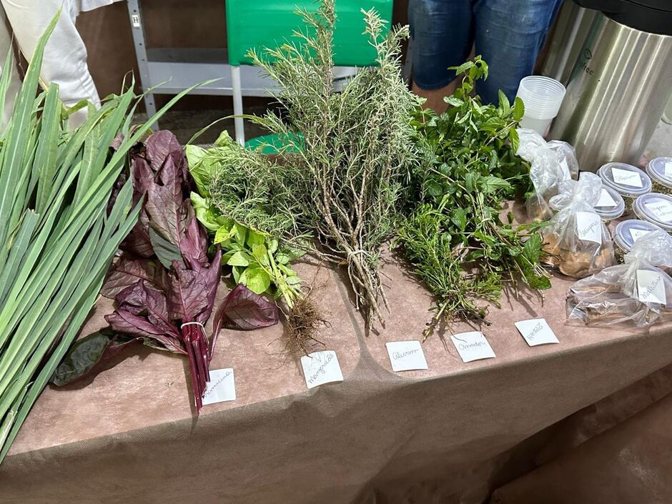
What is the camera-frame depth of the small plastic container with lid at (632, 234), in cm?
102.1
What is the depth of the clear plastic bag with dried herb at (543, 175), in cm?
109.4
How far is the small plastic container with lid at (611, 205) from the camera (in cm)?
106.5
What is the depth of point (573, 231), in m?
0.997
